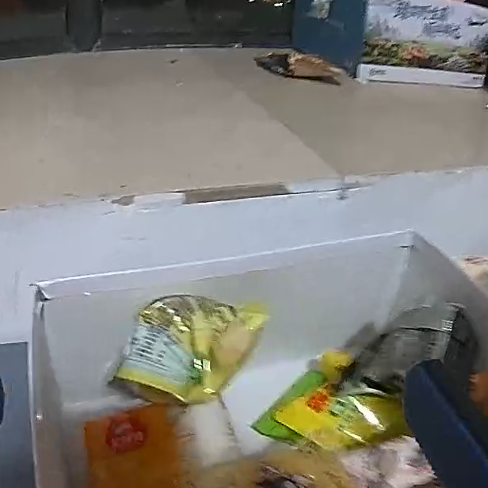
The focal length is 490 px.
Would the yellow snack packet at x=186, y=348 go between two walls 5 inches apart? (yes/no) Yes
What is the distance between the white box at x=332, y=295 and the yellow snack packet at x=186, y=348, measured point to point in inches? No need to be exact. I get 6 inches.
